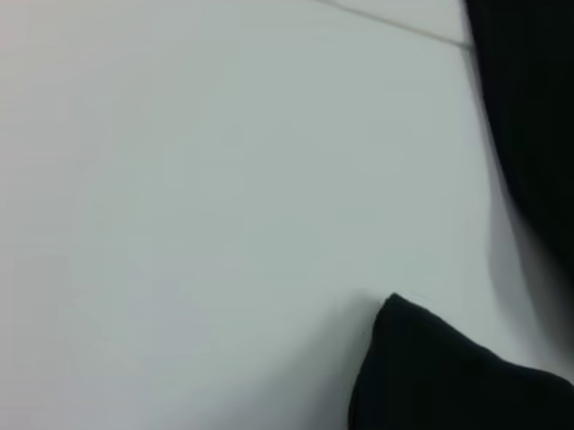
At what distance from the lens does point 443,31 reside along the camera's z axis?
38.9 cm

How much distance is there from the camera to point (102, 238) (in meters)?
0.26

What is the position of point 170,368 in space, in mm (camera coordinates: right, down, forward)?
(-32, 42, 239)

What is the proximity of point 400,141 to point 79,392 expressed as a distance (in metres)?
0.16

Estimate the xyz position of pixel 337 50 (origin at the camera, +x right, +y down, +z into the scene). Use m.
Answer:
(0.020, -0.065, 0.354)

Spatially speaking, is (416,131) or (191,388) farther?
(416,131)

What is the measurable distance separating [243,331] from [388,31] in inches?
6.75

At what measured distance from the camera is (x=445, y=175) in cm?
33.5

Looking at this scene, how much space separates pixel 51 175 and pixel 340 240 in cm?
9.5

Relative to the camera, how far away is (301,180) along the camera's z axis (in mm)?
303

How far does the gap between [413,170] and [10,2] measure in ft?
0.50

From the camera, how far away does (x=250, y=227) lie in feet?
0.92

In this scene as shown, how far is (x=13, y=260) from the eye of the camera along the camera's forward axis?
240 mm

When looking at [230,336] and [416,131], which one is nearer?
[230,336]

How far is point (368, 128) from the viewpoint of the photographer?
333 millimetres

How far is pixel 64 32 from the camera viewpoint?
0.983ft

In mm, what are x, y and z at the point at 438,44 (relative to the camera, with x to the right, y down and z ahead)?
(63, -72, 385)

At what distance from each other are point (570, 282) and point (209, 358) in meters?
0.15

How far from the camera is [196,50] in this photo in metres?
0.32
